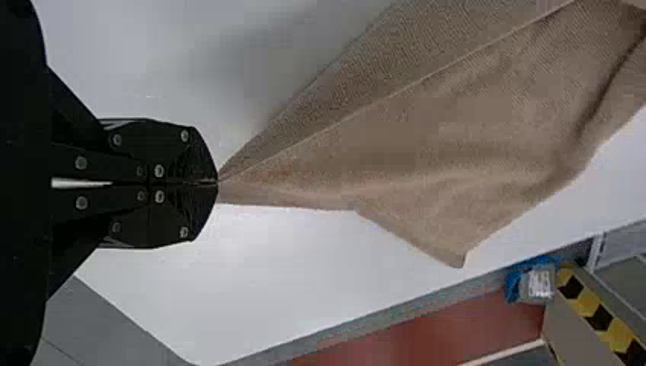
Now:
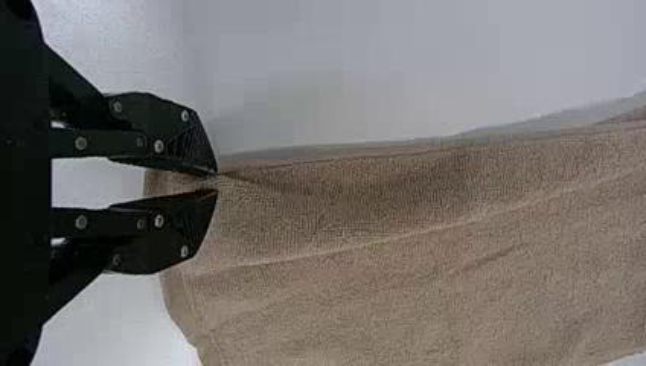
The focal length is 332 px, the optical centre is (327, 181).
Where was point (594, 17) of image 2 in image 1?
out of view
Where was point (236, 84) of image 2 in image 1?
out of view
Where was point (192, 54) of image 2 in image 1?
out of view
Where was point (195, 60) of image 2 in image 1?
out of view
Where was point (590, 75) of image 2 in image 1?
out of view
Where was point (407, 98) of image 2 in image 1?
out of view
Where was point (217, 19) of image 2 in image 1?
out of view
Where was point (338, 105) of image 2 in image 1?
out of view
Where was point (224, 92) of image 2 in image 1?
out of view
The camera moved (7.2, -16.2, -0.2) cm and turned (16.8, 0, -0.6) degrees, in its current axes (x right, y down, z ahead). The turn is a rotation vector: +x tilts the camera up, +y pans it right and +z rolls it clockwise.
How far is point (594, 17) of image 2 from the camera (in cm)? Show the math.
Same point in image 1: out of view, so can't triangulate
Depth by eye ≈ 21.9 cm
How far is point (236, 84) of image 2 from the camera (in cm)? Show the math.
Same point in image 1: out of view, so can't triangulate
Depth by eye ≈ 19.8 cm
